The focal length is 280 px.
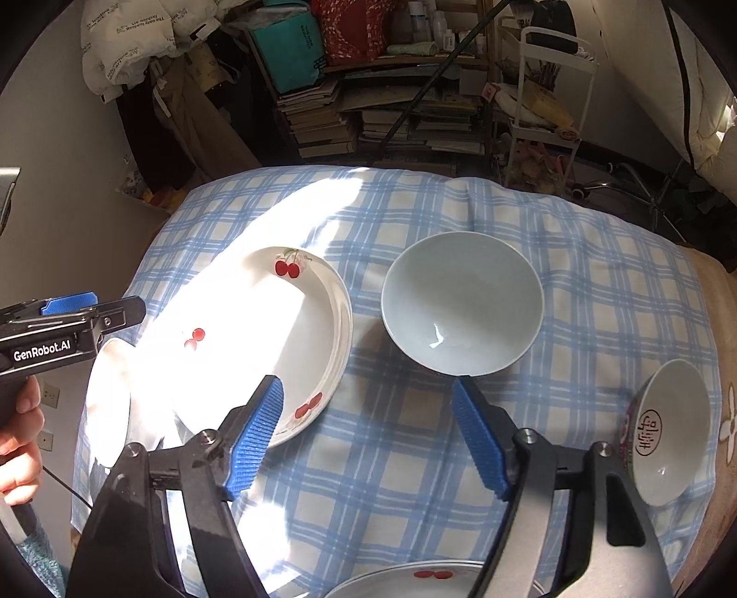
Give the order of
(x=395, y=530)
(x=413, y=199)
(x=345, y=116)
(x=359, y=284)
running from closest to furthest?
(x=395, y=530), (x=359, y=284), (x=413, y=199), (x=345, y=116)

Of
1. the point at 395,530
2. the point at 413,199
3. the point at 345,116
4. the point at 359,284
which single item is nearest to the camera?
the point at 395,530

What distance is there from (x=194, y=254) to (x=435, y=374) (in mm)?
326

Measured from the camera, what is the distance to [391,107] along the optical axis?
726mm

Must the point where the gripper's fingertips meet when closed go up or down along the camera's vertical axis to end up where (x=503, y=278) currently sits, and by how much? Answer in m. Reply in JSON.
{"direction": "up", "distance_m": 0.057}

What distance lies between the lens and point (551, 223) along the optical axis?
248 millimetres

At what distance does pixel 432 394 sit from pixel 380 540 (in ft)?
0.401

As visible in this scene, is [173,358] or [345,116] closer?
[173,358]

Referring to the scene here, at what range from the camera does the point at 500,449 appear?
6.6 cm

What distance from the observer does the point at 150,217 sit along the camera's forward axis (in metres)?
0.906

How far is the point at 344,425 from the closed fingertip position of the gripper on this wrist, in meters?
0.088

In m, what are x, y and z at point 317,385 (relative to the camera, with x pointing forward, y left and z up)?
(0.212, 0.039, -0.062)

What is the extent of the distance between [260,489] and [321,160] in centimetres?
100.2

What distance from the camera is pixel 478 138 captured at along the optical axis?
2.509 ft

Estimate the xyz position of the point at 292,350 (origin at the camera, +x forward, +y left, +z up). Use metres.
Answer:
(0.233, 0.063, -0.038)

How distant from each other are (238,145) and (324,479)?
100.8 centimetres

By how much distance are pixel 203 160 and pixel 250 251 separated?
84.1cm

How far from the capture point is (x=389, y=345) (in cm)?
22.1

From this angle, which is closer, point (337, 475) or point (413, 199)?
point (337, 475)

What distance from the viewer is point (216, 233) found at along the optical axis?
0.332 meters

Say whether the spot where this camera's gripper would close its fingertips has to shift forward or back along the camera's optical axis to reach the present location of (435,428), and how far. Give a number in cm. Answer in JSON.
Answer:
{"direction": "forward", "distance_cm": 5.8}

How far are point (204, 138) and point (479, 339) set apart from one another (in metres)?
1.026

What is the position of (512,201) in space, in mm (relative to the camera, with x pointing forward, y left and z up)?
(272, -162, 116)

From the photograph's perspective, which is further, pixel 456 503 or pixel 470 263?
pixel 470 263

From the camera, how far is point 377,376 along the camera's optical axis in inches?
8.31

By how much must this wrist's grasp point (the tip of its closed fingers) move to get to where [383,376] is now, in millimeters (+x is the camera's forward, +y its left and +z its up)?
(81, -11, -17)

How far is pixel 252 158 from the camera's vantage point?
0.860m
